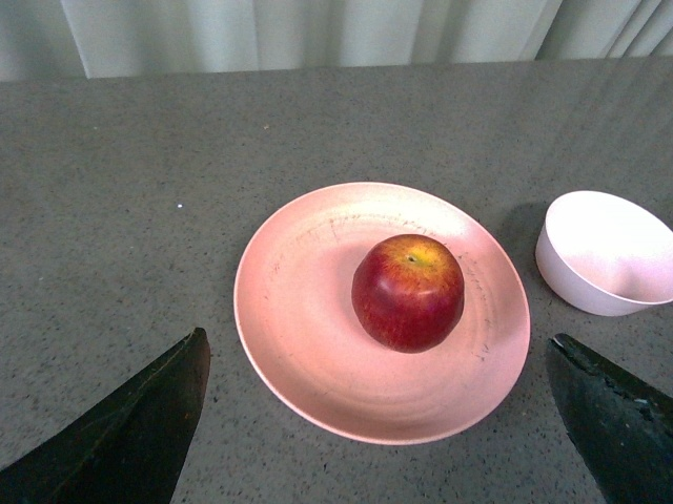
Give me the fingertip distance to the apple. Answer in a sentence. -> It measures 170mm.
